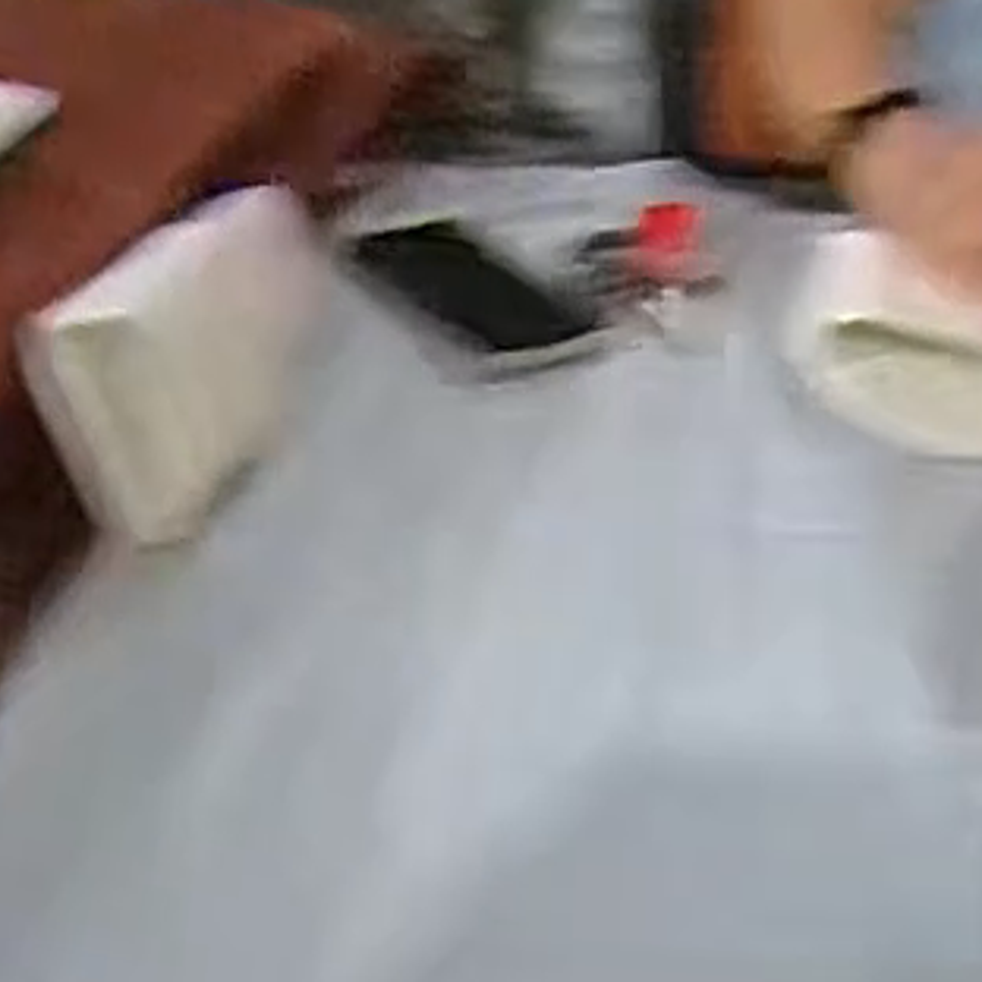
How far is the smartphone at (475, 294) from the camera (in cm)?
91.5
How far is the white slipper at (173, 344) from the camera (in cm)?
74.2
